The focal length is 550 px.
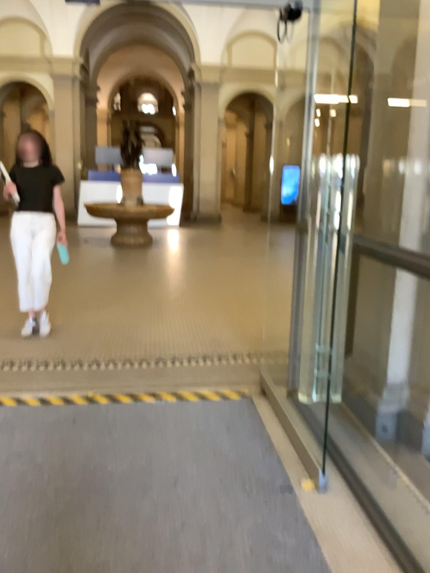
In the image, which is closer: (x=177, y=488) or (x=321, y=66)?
(x=177, y=488)

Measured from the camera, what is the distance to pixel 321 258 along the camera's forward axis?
2.56m

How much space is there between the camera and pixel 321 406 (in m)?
3.07

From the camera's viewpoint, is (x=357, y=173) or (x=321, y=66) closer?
(x=357, y=173)

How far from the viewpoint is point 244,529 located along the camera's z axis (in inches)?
90.4

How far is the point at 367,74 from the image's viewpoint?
3.07m

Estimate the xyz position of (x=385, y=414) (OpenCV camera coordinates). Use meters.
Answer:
(0.97, 0.73, 3.14)

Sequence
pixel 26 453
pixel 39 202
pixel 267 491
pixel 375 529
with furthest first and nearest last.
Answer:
pixel 39 202 > pixel 26 453 > pixel 267 491 > pixel 375 529

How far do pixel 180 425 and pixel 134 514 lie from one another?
0.89 metres

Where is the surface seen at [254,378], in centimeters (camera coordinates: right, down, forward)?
(29, 67, 402)

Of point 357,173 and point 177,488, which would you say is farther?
point 357,173

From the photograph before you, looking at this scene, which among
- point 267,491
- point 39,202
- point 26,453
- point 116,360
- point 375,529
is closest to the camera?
point 375,529

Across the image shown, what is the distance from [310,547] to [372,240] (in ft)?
4.28

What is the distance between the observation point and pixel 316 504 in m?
2.49

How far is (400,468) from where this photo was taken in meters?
2.84

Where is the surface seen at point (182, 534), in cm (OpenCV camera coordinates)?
(-13, 101, 225)

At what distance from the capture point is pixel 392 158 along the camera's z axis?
3082 mm

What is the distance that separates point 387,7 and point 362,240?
1.46m

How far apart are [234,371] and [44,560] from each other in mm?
2260

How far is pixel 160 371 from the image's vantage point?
13.6 feet

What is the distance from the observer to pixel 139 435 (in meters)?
3.11

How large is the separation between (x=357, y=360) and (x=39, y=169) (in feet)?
9.80

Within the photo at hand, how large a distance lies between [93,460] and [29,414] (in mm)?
755
